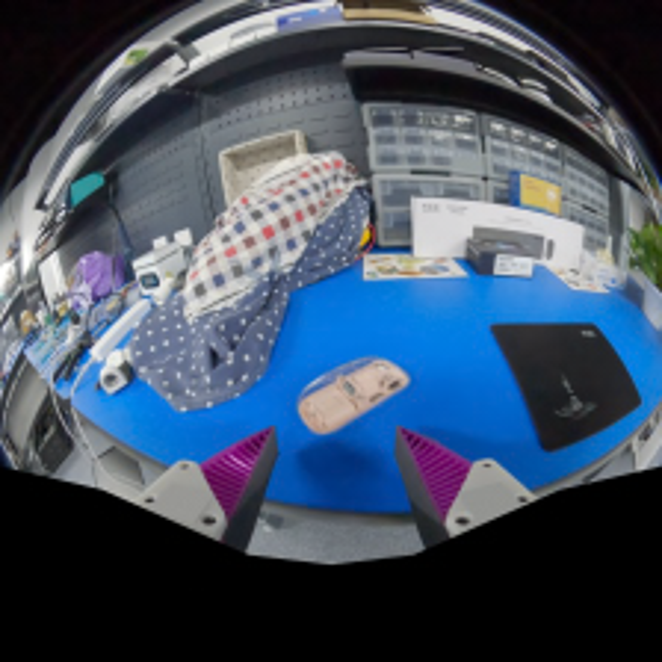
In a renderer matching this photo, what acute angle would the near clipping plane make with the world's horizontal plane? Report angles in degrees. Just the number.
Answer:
57
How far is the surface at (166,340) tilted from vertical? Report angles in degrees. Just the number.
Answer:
49
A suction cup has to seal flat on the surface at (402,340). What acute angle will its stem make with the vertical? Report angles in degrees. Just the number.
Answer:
0
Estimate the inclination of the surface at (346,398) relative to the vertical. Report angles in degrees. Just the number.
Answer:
82
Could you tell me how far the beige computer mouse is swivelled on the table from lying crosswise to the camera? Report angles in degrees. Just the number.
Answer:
32
